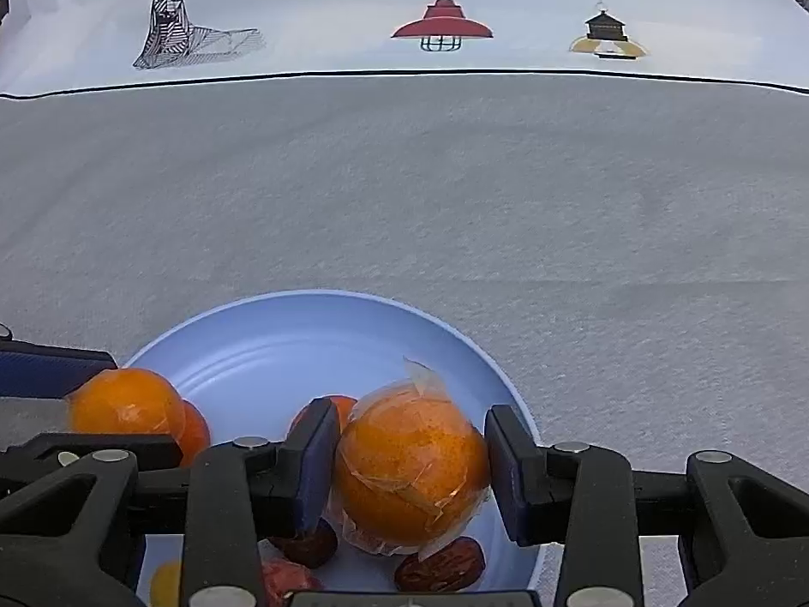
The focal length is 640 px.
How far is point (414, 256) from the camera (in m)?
0.34
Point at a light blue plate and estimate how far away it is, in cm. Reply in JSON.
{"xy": [248, 363], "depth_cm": 28.9}
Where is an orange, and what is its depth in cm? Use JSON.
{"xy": [410, 468], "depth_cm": 11.9}
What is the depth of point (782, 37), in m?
0.48
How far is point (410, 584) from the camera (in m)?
0.21
